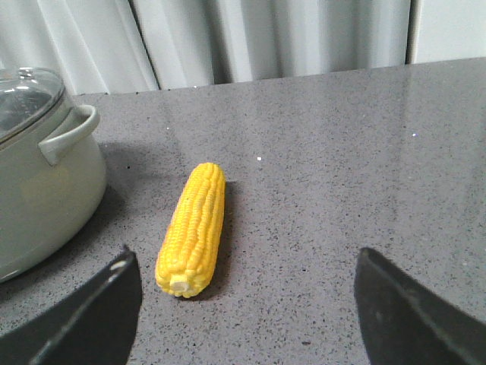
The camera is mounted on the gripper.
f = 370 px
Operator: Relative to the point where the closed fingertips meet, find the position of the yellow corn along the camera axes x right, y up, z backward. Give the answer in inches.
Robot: (-1.9, -1.4, -7.1)
